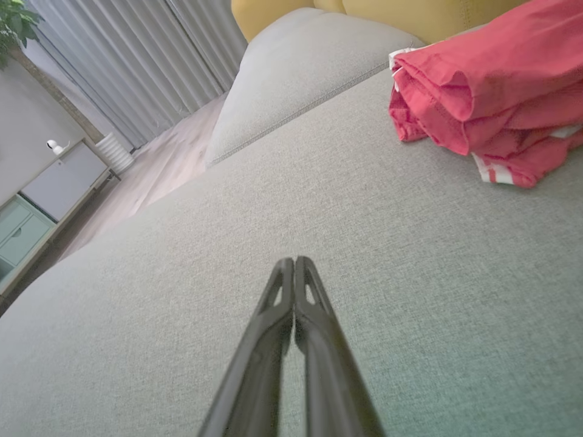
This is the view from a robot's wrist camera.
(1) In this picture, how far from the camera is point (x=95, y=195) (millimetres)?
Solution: 3125 mm
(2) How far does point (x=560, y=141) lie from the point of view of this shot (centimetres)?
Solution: 17.9 cm
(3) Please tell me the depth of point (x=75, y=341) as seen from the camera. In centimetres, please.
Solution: 30.8 cm
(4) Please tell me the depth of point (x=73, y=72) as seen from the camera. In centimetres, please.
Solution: 342.3 cm
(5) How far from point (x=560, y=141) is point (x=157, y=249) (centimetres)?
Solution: 37.4 cm
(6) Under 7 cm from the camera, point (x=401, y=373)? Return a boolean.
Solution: False
